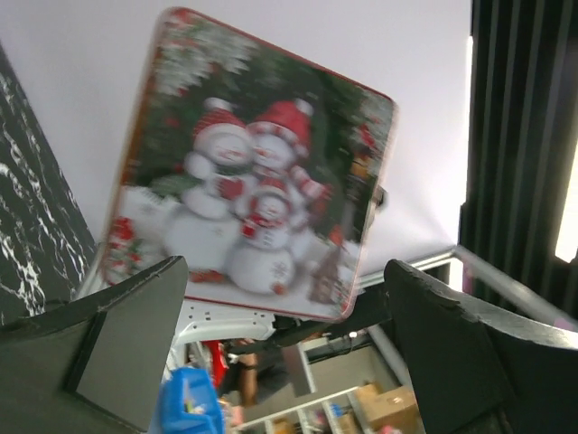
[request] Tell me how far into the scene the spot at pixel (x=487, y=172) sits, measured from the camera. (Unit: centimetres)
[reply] 246.7 centimetres
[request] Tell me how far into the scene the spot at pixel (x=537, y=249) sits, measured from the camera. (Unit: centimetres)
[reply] 217.0 centimetres
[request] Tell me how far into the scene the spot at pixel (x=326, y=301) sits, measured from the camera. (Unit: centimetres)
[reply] 24.9 centimetres
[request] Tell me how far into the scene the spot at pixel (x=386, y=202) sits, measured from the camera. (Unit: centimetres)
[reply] 92.7 centimetres
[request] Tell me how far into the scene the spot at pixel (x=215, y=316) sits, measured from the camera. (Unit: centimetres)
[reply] 59.7 centimetres
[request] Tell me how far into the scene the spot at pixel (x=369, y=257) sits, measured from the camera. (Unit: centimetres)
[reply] 99.5 centimetres
